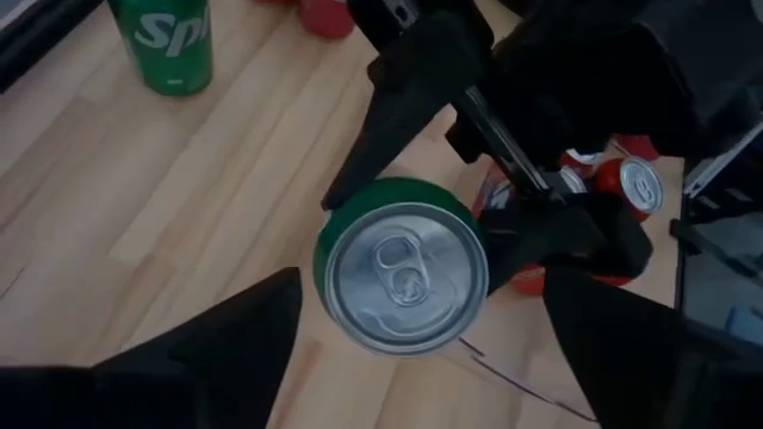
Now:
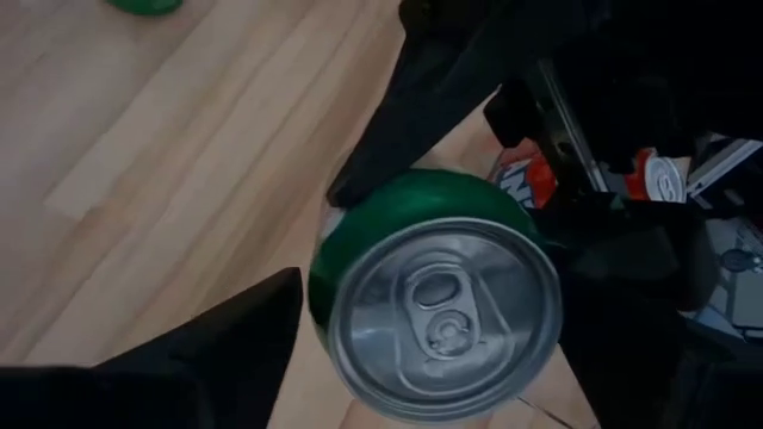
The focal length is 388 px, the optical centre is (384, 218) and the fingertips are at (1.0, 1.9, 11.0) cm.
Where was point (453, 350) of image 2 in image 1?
[413, 298]
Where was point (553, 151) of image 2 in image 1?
[501, 161]
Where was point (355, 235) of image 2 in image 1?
[338, 223]
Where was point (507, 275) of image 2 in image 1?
[444, 242]
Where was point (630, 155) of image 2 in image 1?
[555, 156]
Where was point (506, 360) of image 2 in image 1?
[454, 306]
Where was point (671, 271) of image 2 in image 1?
[601, 243]
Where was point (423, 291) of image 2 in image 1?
[386, 255]
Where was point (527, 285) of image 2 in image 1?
[459, 248]
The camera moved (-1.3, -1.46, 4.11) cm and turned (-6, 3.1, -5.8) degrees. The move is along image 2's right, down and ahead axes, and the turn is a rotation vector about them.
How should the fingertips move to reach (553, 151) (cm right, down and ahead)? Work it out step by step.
Match in image 1: (501, 161)
Lens distortion: small
Corrected for the turn = (501, 161) rotated by (6, -3.1, 5.8) degrees = (488, 131)
Parallax in x = 488 - 553 = -65 px
Pixels from centre = 488 - 384 = 104 px
Depth = (focal length · move right - pixels from centre · move ahead) / parallax = (388 · (-1.3) - 104 · 4.11) / (-65) = (-504.4 - 427.44) / (-65) = -931.84 / (-65) = 14.3 cm
Right of the camera = (x - centre x) · depth / focal length = (553 - 384) · 14.3 / 388 = 6.2 cm
Down from the camera = (y - centre y) · depth / focal length = (151 - 218) · 14.3 / 388 = -2.5 cm
Offset = (right, down, depth) - fingertips = (6.2, -2.5, 14.3) - (1.0, 1.9, 11.0) = (5.2, -4.4, 3.3) cm
Between the fingers? no
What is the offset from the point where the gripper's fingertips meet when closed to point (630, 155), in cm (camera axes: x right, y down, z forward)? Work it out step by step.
Match in image 1: (555, 156)
Lens distortion: small
Corrected for the turn = (555, 156) rotated by (6, -3.1, 5.8) degrees = (541, 132)
Parallax in x = 541 - 630 = -89 px
Pixels from centre = 541 - 384 = 157 px
Depth = (focal length · move right - pixels from centre · move ahead) / parallax = (388 · (-1.3) - 157 · 4.11) / (-89) = (-504.4 - 645.27) / (-89) = -1149.67 / (-89) = 12.9 cm
Right of the camera = (x - centre x) · depth / focal length = (630 - 384) · 12.9 / 388 = 8.2 cm
Down from the camera = (y - centre y) · depth / focal length = (155 - 218) · 12.9 / 388 = -2.1 cm
Offset = (right, down, depth) - fingertips = (8.2, -2.1, 12.9) - (1.0, 1.9, 11.0) = (7.2, -4.0, 1.9) cm
Between the fingers? no
